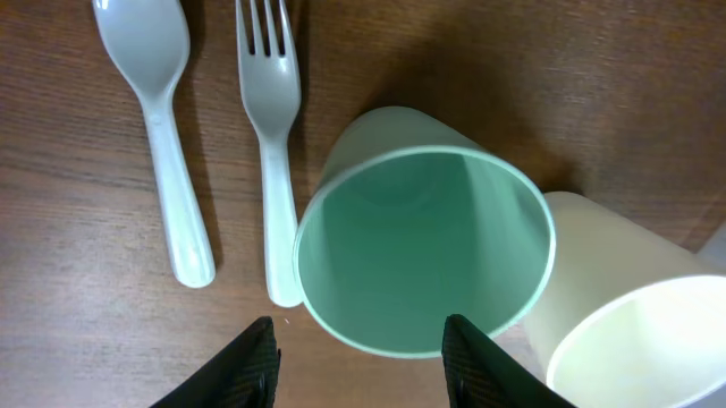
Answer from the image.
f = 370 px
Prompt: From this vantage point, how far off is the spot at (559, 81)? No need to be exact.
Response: Approximately 0.17 meters.

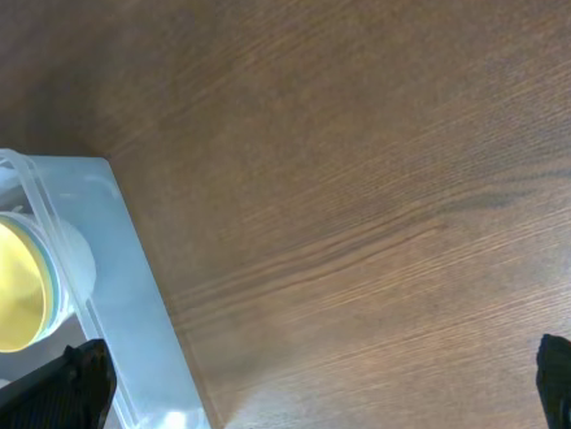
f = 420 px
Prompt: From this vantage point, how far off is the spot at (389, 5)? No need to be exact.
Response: Approximately 0.29 meters.

